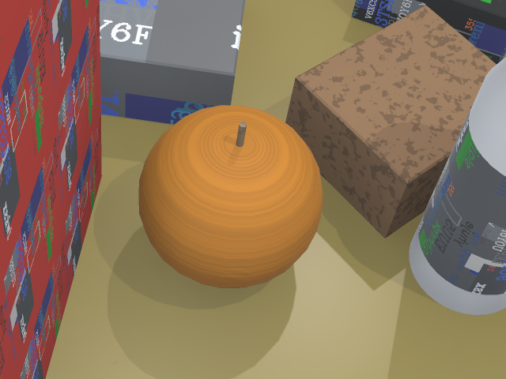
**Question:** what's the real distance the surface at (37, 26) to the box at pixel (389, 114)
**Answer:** ~0.172 m

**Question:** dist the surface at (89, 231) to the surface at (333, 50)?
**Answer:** ~0.142 m

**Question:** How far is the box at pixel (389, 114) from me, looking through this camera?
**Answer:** ~0.369 m

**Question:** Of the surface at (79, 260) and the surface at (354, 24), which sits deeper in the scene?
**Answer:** the surface at (354, 24)

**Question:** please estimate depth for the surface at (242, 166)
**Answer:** ~0.320 m

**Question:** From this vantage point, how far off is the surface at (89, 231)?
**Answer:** ~0.368 m

